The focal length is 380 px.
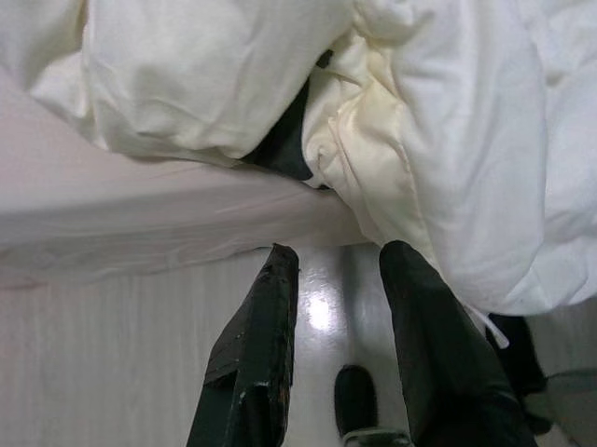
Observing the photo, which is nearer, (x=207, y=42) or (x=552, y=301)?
(x=207, y=42)

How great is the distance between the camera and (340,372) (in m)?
0.616

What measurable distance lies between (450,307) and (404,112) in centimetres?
10.6

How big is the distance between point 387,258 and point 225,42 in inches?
3.37

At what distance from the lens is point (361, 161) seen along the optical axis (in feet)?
0.582

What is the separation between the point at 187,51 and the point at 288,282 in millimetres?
85

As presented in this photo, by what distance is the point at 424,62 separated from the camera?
13.9 centimetres

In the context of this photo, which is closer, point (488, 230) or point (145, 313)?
point (488, 230)

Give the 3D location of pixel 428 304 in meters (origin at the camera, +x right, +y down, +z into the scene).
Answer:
(0.025, 0.016, 0.075)

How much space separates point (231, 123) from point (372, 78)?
7.4cm

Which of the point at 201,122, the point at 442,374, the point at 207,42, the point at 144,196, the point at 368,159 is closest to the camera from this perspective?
the point at 442,374

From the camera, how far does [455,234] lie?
150mm

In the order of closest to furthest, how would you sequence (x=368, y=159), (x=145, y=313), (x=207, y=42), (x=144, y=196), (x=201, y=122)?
(x=207, y=42), (x=201, y=122), (x=368, y=159), (x=144, y=196), (x=145, y=313)

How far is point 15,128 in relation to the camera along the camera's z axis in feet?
0.743

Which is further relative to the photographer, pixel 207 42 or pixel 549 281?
pixel 549 281

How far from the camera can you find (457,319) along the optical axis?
0.232 feet

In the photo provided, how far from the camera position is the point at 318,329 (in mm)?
623

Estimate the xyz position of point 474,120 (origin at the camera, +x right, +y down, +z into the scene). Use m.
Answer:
(0.060, -0.036, 0.132)

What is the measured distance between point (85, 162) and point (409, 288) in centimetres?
21.5

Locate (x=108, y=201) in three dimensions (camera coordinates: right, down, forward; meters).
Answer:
(-0.123, -0.013, 0.237)

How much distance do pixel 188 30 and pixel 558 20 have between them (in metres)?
0.151

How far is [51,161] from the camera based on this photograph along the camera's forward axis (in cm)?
22.4

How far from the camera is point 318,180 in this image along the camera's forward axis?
0.202 m
